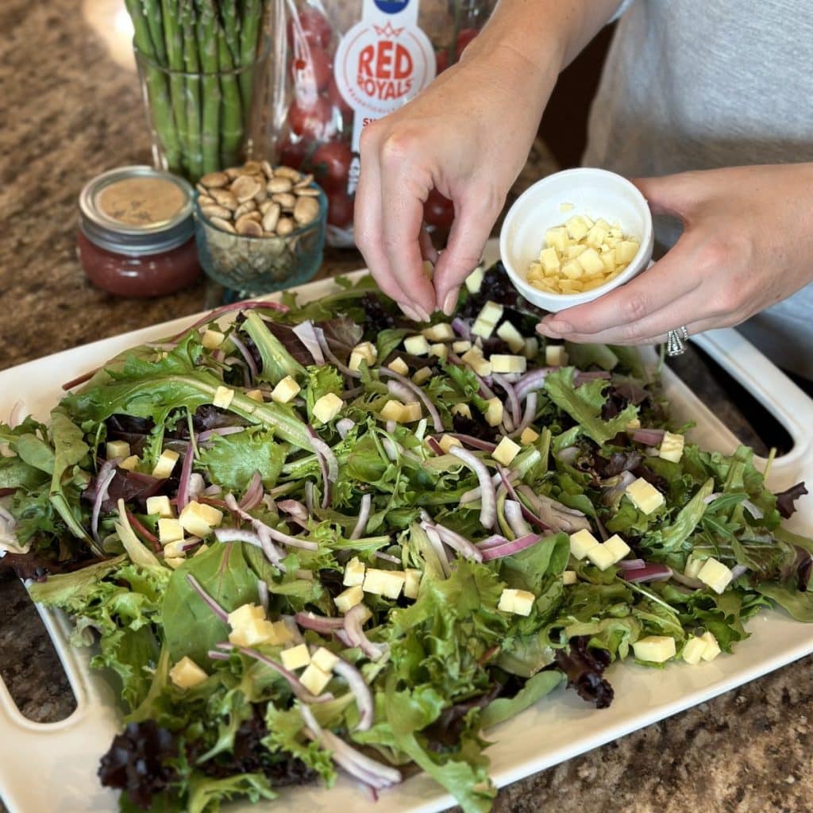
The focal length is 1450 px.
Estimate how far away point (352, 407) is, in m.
0.76
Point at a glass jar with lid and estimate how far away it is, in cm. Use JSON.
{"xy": [137, 233], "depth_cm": 89.4}
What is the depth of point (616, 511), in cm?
75.7
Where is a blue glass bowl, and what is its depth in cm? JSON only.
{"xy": [261, 256], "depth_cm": 89.4}
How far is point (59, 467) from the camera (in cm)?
72.1
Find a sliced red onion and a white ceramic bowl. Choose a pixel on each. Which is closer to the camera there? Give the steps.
Sliced red onion: pixel (283, 674), depth ≈ 66.5 cm
White ceramic bowl: pixel (549, 214), depth ≈ 78.4 cm
Compare the depths: 66.5 < 78.4
Closer to the camera: sliced red onion
